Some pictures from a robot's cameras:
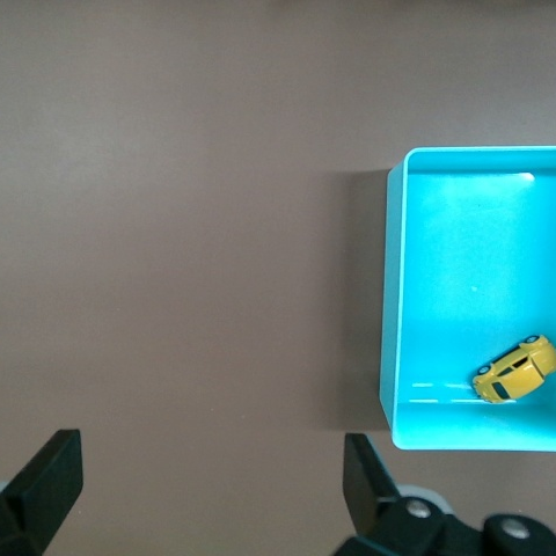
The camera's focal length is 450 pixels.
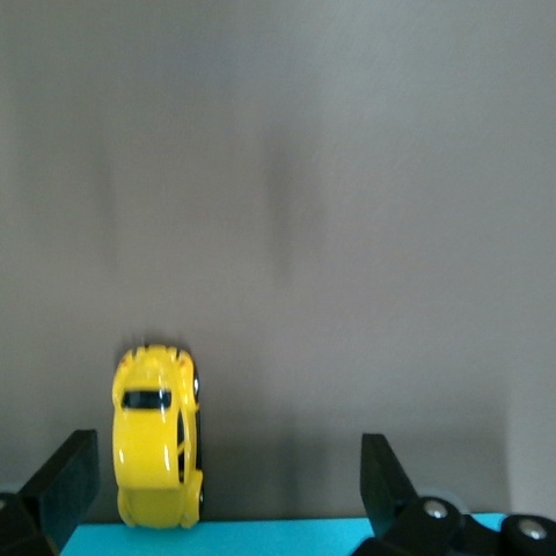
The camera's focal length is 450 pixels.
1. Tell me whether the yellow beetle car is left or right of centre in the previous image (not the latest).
Right
